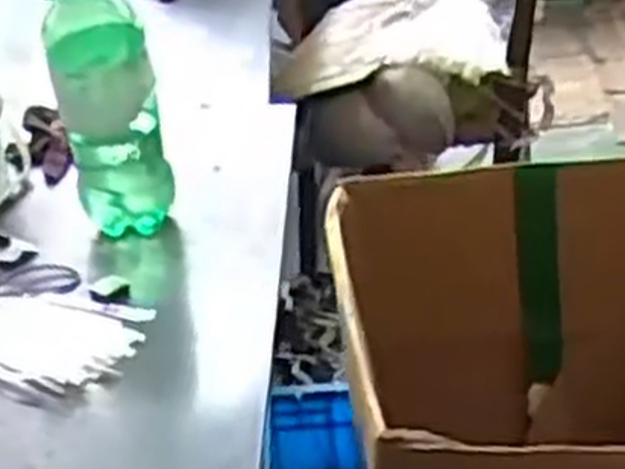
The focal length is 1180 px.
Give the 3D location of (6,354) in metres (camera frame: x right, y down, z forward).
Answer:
(-0.291, 0.114, 1.124)

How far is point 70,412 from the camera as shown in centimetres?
104.7

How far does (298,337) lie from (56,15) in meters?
0.70

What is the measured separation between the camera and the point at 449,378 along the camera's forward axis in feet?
4.58

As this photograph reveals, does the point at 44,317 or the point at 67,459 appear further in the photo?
the point at 44,317

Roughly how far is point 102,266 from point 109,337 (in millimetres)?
188

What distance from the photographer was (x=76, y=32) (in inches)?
47.48

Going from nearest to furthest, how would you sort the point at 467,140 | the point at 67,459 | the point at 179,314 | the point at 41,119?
the point at 67,459
the point at 179,314
the point at 41,119
the point at 467,140

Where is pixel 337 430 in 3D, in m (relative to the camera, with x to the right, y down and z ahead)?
(0.033, 0.256, 1.537)

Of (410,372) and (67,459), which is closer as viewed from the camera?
(67,459)

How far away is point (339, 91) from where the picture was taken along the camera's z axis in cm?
193.3

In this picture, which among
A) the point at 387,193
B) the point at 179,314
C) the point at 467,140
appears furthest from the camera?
the point at 467,140

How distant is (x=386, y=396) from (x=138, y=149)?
0.41 metres

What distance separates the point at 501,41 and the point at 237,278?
1.03 m

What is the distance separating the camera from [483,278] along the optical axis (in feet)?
4.42

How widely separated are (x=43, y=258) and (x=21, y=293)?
61 millimetres

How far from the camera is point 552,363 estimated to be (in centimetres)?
141.6

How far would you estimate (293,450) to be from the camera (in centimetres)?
154.7

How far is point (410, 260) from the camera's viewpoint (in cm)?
133.0

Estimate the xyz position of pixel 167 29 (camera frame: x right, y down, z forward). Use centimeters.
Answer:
(-26.4, -37.3, 215.0)

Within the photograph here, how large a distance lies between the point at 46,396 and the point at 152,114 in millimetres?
344

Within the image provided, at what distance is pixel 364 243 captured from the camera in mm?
1311

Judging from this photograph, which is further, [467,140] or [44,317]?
[467,140]
